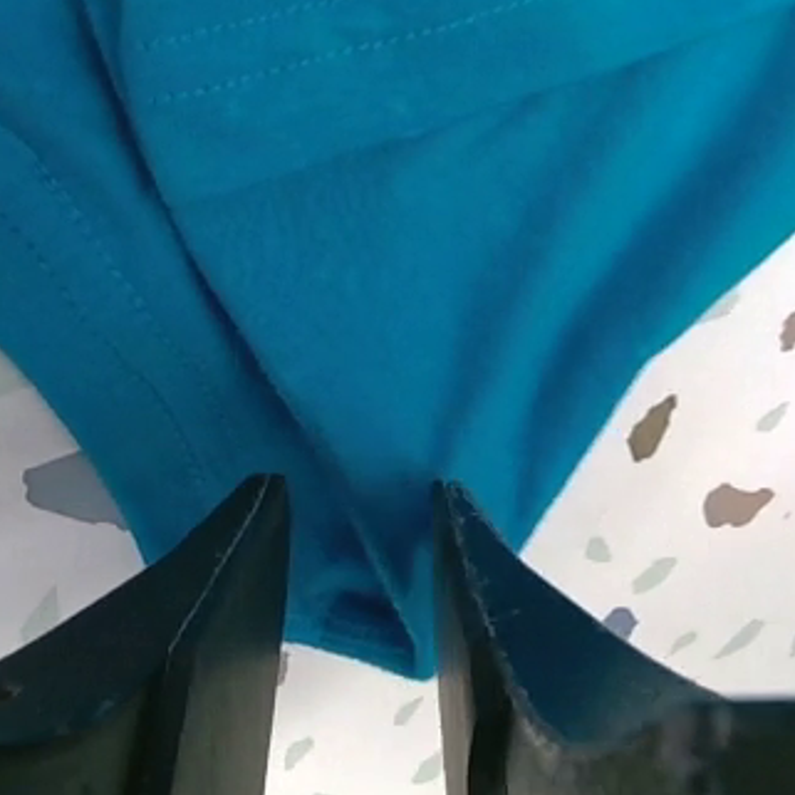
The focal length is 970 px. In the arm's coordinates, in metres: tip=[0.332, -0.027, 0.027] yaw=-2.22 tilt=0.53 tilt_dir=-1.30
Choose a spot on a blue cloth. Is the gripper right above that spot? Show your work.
Blue cloth: at (330, 95)
Going straight down, the gripper lands at: (344, 474)
Offset right in the image ≈ 0.000 m
Offset up in the image ≈ 0.059 m
Image right, in the arm's axes = (cos(yaw), sin(yaw)) = (cos(-2.22), sin(-2.22)) = (-0.605, -0.797)
Image up, in the arm's axes = (-sin(yaw), cos(yaw)) = (0.797, -0.605)
Move = offset right × image right + offset up × image up = 0.000 × (-0.605, -0.797) + 0.059 × (0.797, -0.605) = (0.047, -0.036) m
Target = tip + move = (0.332, -0.027) + (0.047, -0.036) = (0.379, -0.063) m
Distance to move = √(0.047² + (-0.036)²) = 0.059 m
Lined up (within 0.02 m)? 0.059 ≥ 0.02, so no
